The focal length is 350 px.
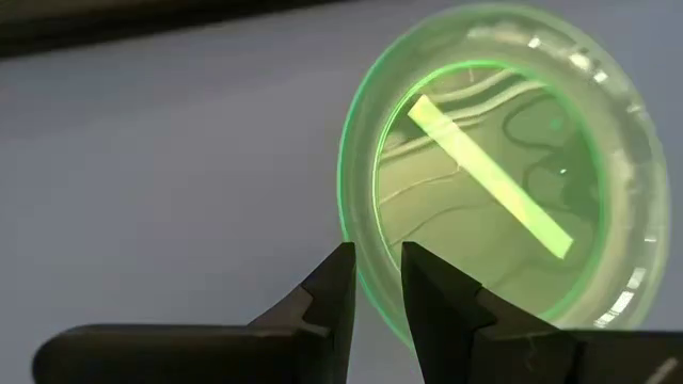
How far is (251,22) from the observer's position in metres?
0.14

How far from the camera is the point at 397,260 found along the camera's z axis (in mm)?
144

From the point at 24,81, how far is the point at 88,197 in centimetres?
4.5

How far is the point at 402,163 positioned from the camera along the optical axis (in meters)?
0.15

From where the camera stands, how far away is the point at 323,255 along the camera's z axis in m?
0.14

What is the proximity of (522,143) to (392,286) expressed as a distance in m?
0.09

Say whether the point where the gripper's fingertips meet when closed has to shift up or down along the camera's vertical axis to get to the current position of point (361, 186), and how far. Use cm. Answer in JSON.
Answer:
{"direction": "up", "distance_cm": 2.3}

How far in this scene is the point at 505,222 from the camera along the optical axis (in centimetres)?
15.8

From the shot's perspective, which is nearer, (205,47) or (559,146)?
(205,47)

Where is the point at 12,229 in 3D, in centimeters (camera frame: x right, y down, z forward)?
(-11.1, 1.1, 11.4)

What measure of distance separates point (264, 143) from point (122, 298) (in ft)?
0.25

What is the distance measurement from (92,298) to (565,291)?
0.20 metres

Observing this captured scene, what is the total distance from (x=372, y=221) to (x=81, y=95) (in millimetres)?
118

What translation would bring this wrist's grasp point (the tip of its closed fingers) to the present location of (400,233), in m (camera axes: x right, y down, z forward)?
(0.014, -0.004, 0.036)

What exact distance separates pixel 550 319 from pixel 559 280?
1.9cm

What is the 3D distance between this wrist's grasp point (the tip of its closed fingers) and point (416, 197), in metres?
0.05

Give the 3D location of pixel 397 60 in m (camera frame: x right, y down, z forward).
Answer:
(0.023, -0.060, 0.152)

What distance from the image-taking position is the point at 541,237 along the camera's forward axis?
0.16 meters

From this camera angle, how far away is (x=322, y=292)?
0.07 metres

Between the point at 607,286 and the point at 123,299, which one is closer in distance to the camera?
the point at 123,299

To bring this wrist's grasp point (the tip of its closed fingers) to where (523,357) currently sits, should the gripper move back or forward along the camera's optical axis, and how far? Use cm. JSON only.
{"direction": "back", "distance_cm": 6.4}

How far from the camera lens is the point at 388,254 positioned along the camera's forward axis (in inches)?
5.66

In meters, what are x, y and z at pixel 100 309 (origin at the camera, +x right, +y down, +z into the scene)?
(-0.084, 0.039, 0.118)

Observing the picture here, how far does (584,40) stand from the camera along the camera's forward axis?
7.05 inches

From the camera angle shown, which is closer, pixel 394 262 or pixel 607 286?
pixel 394 262
